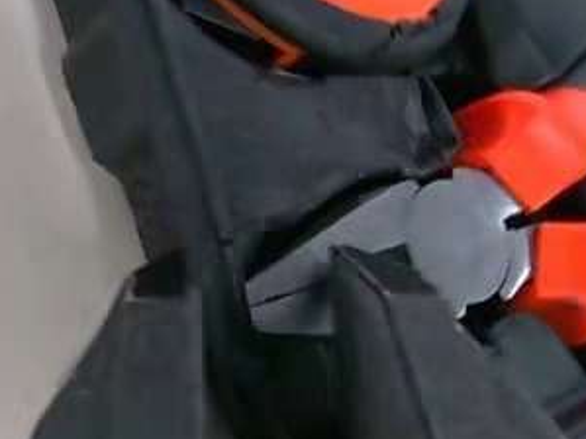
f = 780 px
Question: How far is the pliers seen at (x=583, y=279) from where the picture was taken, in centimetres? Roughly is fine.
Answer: approx. 12 centimetres

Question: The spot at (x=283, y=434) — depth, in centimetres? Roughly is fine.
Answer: approx. 9 centimetres

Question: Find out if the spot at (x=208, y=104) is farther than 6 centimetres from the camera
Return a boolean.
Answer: true

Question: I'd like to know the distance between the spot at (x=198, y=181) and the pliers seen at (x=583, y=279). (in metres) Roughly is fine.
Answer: approx. 0.06 metres

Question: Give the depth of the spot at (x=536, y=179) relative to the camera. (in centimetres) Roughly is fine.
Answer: approx. 13 centimetres

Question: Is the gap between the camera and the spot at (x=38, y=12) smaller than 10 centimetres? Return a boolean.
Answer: false

